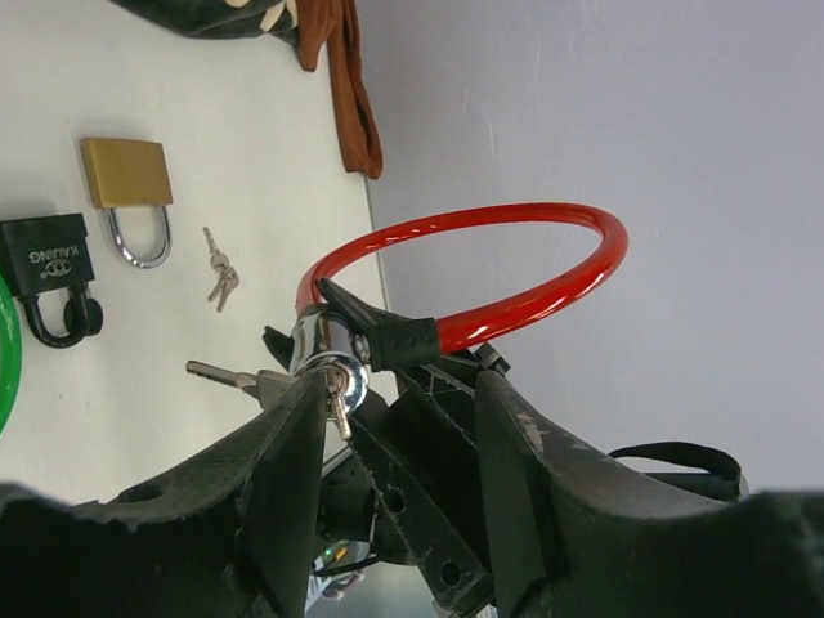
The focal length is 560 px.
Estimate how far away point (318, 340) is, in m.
0.18
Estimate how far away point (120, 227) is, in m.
0.43
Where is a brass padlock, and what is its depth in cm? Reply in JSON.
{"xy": [124, 161], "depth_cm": 42.1}
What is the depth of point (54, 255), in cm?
35.7
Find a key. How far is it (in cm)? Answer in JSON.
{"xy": [229, 286], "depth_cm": 53.0}
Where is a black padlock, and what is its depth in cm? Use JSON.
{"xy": [36, 245], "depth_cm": 34.8}
